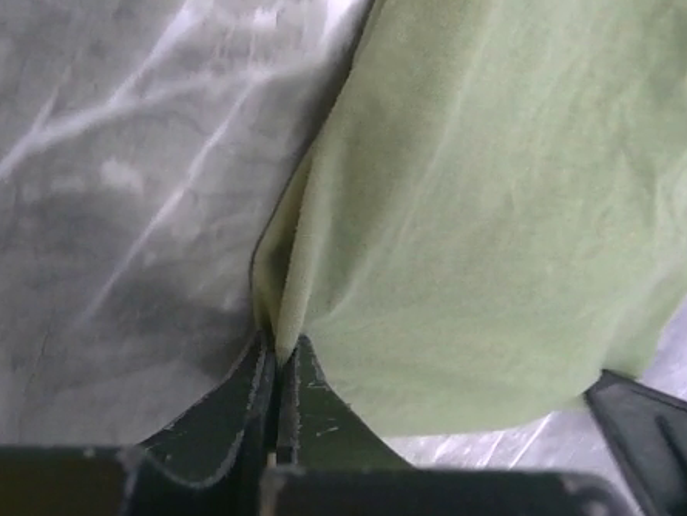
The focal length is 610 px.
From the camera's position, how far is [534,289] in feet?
0.709

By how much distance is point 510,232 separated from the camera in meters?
0.194

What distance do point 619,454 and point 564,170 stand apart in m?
0.160

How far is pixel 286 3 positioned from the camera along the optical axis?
0.385 ft

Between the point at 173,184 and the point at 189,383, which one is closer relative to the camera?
the point at 173,184

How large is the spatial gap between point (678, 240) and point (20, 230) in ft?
0.887

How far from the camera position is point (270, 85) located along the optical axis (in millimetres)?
123

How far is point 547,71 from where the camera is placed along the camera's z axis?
0.578 feet

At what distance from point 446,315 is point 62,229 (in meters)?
0.119

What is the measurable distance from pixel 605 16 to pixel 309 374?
14.5 centimetres

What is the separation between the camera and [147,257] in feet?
0.395

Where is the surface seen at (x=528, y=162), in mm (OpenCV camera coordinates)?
(56, -29, 187)

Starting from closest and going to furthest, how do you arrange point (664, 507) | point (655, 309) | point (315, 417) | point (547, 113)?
point (315, 417), point (547, 113), point (664, 507), point (655, 309)

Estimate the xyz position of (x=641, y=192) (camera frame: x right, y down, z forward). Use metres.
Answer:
(0.113, -0.025, 0.235)

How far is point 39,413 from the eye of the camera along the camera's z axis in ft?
0.388

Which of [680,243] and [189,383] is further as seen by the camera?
[680,243]

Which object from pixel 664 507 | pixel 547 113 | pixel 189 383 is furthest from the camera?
pixel 664 507

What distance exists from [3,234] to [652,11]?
0.657 feet

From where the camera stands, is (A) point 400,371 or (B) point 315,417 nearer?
(B) point 315,417

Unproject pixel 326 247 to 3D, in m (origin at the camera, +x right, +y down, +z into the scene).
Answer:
(-0.004, -0.002, 0.145)

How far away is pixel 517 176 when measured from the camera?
18.7 centimetres

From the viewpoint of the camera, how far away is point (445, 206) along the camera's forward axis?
168 mm

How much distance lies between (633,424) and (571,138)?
15.8 centimetres
